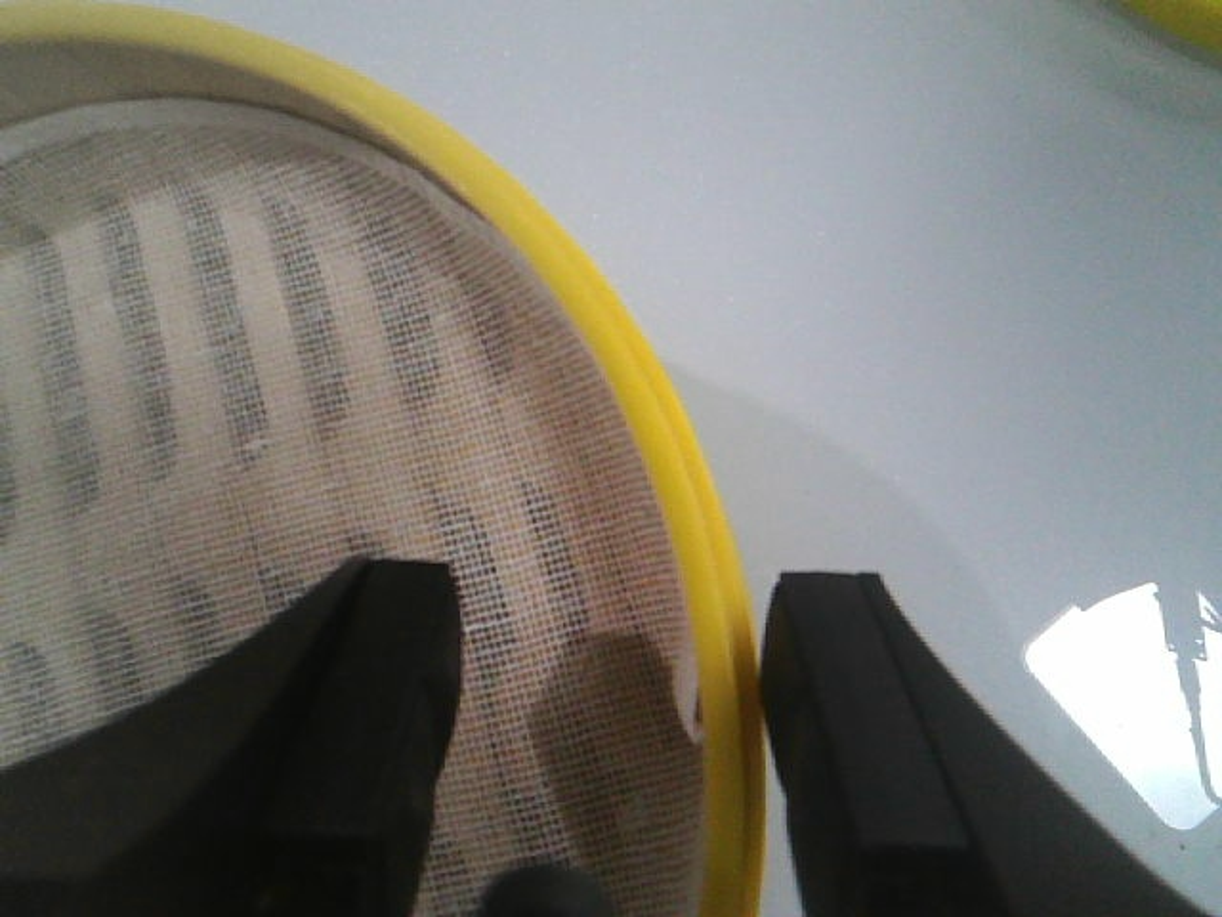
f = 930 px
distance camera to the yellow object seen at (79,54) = 145mm.
